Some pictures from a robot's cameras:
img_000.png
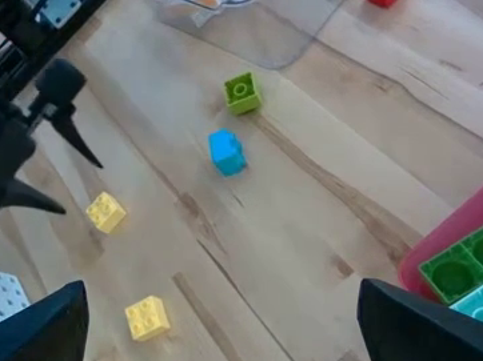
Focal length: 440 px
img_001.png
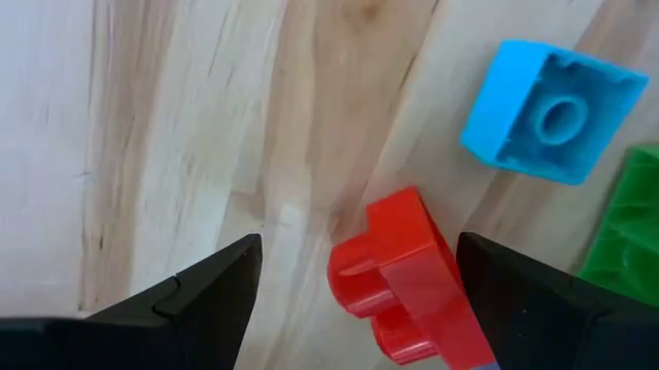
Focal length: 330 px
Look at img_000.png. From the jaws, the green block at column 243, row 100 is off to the right as seen in the photo.
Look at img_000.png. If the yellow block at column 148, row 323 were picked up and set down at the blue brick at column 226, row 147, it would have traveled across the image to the right.
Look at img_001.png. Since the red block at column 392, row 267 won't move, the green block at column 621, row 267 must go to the left in the image to meet it.
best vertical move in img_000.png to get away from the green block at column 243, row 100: down
